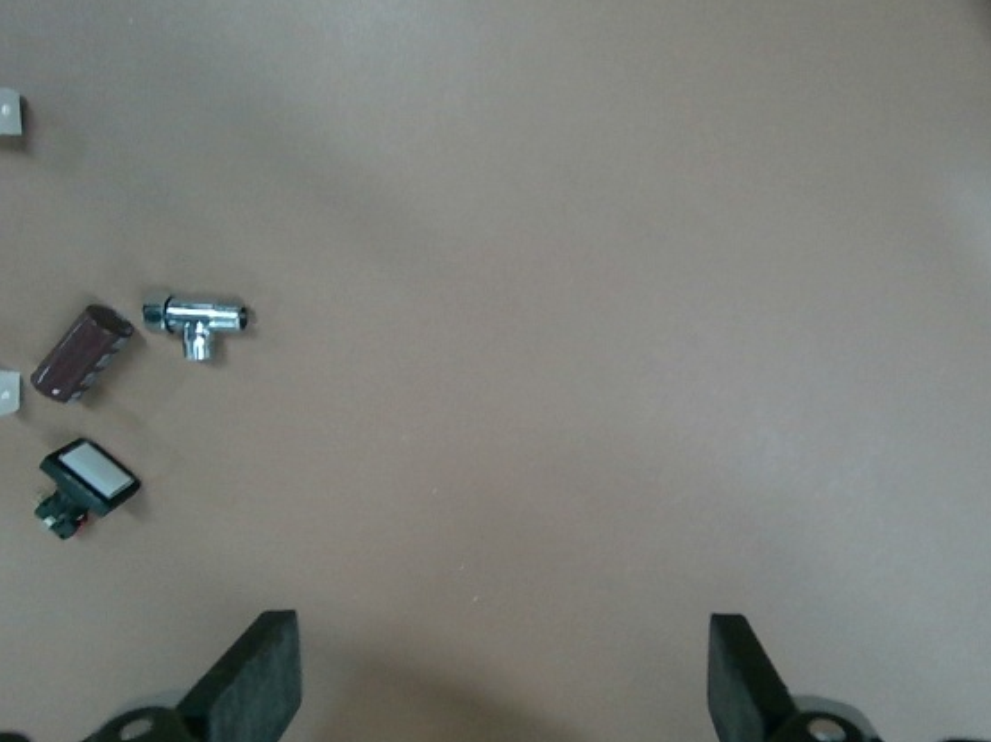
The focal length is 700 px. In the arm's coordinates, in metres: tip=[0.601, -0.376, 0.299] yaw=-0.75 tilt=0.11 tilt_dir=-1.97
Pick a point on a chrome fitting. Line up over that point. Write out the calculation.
Chrome fitting: at (197, 319)
Spot straight below the gripper: (515, 398)
Gap right in the picture ≈ -0.197 m
Gap up in the picture ≈ 0.060 m
Picture right, in the arm's axes = (cos(yaw), sin(yaw)) = (cos(-0.75), sin(-0.75)) = (0.732, -0.682)
Picture up, in the arm's axes = (-sin(yaw), cos(yaw)) = (0.682, 0.732)
Move = gap right × picture right + gap up × picture up = -0.197 × (0.732, -0.682) + 0.060 × (0.682, 0.732) = (-0.103, 0.178) m
Goal = tip + move = (0.601, -0.376) + (-0.103, 0.178) = (0.498, -0.198) m
Distance to move = √((-0.103)² + 0.178²) = 0.206 m
Already lined up (within 0.02 m)? 0.206 ≥ 0.02, so no
